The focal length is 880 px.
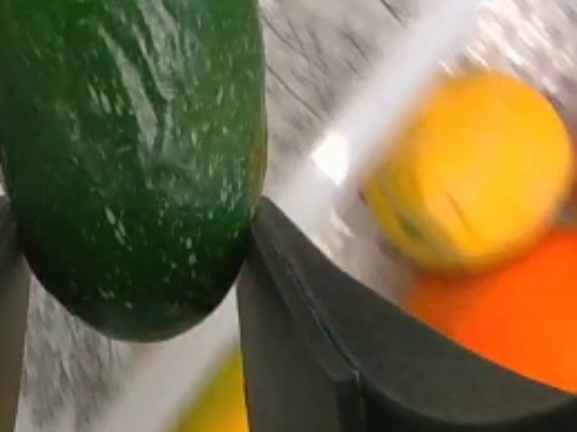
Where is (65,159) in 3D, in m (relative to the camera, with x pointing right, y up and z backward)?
(-0.031, 0.008, -0.118)

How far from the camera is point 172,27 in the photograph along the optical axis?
0.114 metres

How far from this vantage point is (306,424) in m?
0.088

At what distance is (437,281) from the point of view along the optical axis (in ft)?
0.923

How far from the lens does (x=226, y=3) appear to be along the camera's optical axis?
12.0 cm

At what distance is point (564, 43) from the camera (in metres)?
0.324

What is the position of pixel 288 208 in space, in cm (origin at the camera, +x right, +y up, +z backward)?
(0.0, 0.2, -20.0)

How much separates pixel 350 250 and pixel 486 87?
79mm

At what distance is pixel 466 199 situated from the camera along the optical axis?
0.259 metres

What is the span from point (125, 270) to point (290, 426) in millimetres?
39

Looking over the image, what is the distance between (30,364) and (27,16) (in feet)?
0.674

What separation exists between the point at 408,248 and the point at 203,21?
0.573 ft

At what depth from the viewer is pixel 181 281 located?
12.9 centimetres

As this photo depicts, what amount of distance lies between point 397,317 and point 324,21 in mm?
221

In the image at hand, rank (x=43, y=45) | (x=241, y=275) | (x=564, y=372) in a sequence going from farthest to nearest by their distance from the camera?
(x=564, y=372), (x=241, y=275), (x=43, y=45)

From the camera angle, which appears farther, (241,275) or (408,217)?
(408,217)

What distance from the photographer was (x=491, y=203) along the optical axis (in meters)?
0.260

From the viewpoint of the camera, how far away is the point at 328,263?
0.114 metres

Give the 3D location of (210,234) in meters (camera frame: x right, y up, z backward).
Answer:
(-0.011, -0.003, -0.128)

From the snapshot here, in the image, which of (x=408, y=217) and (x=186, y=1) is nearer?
(x=186, y=1)

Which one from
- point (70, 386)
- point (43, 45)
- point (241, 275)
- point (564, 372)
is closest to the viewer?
point (43, 45)

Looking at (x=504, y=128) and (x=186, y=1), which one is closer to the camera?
(x=186, y=1)
